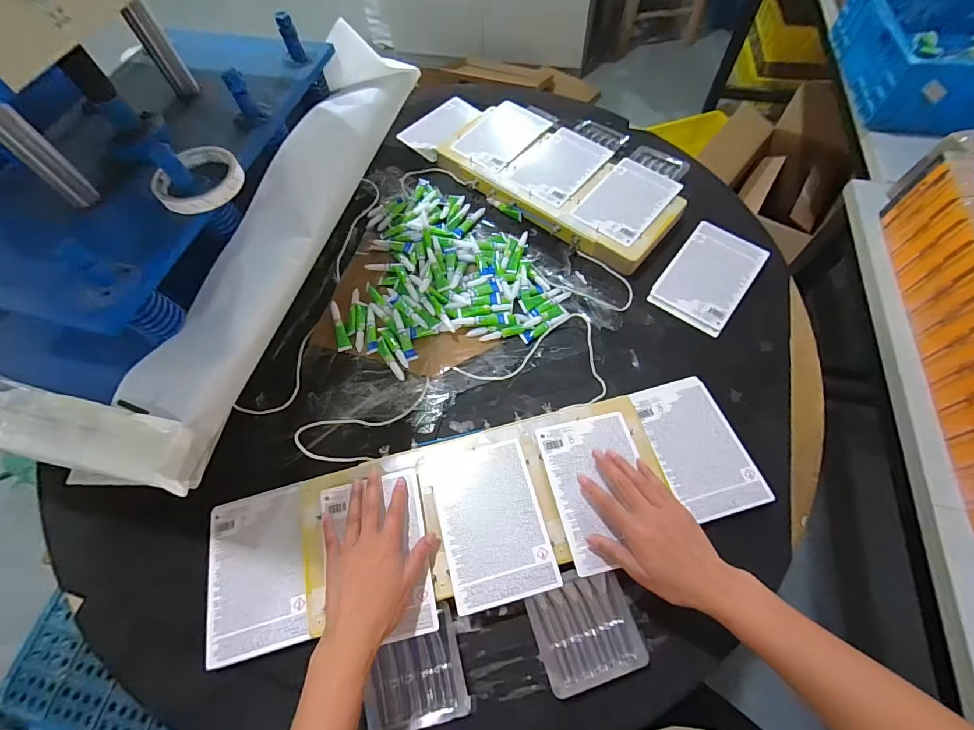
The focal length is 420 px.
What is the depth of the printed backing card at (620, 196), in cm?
69.7
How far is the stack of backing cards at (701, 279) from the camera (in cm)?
66.0
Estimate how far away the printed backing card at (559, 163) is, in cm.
74.2
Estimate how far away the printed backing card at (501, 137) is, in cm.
78.6
